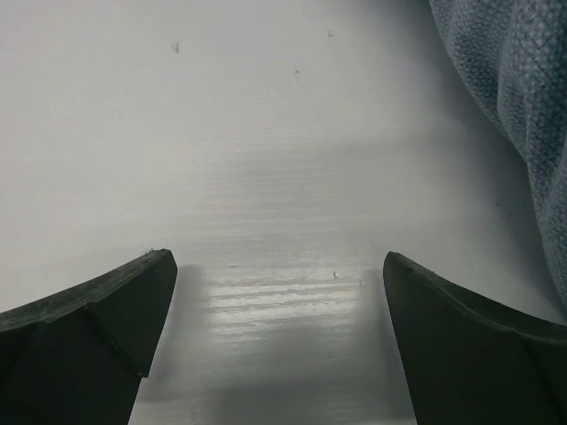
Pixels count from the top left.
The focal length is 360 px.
- front-most of the spot at pixel 557,58, the spot at pixel 16,21: the spot at pixel 557,58
- the spot at pixel 418,266 depth value: 0.121 meters
- estimated depth of the spot at pixel 329,158: 0.182 meters
